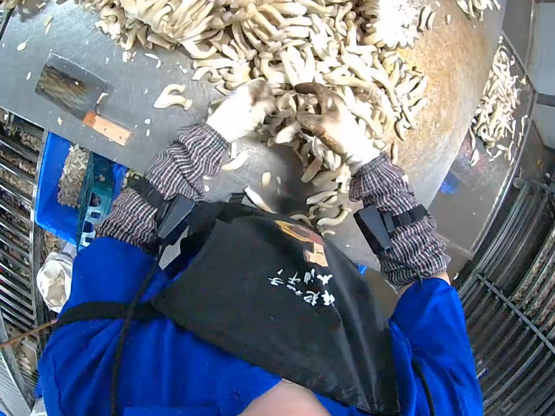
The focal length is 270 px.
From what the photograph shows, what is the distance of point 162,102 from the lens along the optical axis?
0.460 m

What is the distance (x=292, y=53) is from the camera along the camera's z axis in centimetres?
45.6

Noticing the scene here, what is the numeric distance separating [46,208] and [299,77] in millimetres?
1355

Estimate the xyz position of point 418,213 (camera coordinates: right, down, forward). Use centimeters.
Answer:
(21.2, 1.0, 36.6)

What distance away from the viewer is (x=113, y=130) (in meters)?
0.451

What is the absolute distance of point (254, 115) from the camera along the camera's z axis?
0.388m

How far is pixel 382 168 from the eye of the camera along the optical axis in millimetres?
374

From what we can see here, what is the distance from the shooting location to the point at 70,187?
3.677ft

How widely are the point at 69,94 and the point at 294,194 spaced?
560 mm

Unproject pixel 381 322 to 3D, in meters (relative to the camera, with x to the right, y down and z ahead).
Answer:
(0.124, 0.133, 0.279)

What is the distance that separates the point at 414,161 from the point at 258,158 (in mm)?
411

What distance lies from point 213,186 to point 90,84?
0.355 m

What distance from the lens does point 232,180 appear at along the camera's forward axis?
1.866 ft

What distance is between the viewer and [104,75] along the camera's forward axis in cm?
42.6

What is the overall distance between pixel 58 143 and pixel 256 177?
1059 millimetres

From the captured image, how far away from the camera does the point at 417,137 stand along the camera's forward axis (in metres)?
0.612

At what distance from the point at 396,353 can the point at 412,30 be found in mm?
555

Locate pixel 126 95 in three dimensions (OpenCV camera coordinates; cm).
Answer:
(-30.7, -23.1, 45.7)
